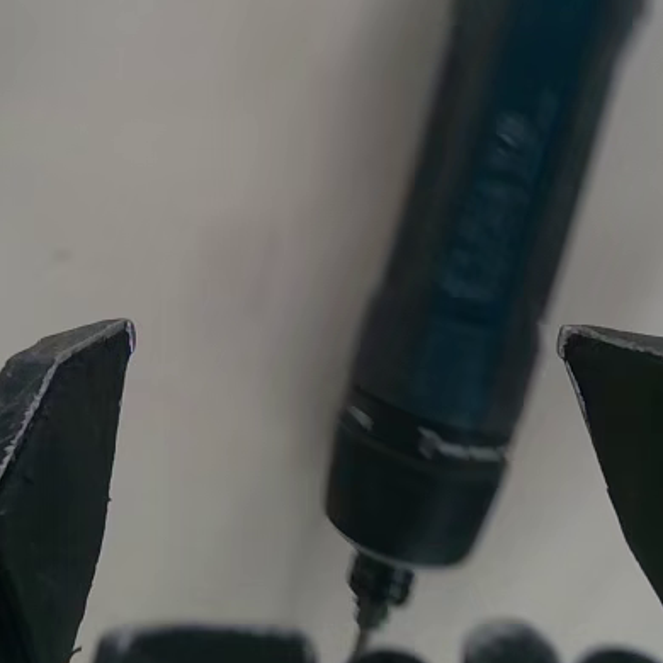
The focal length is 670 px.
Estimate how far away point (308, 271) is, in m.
0.152
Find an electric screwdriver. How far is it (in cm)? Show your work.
Pixel: (502, 226)
Edge pixels: (410, 189), (569, 235)
Apparent span = √((569 - 410)² + (235 - 189)²) = 166 px
Actual span ≈ 3.3 cm
Depth = focal length · actual span / apparent span = 670 · 3.3 / 166 = 13.3 cm
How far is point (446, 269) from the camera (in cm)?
12.3
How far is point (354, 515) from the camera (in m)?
0.138
